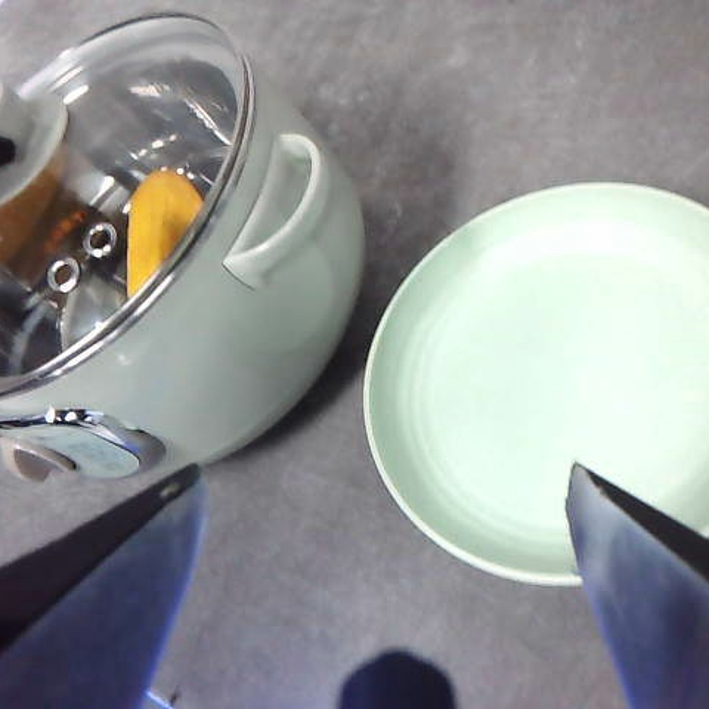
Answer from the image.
<question>Someone sharing the camera's viewpoint is told to glance toward the lid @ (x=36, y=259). With 12 o'clock straight ahead, should they glance nearer 3 o'clock or 9 o'clock?</question>
<answer>9 o'clock</answer>
<question>Which way should I slide the crop box to centre the lid, left or right?</question>
<answer>Left</answer>
<question>After a quarter turn to the left, which edge would the pale green plate @ (x=600, y=325) be closer to, the top or bottom?</question>
<answer>Top</answer>
